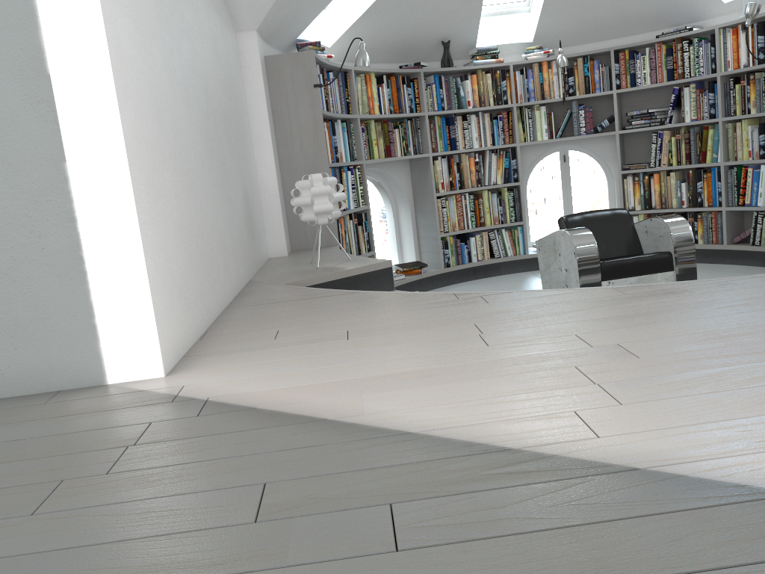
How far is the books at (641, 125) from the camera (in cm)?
630.5
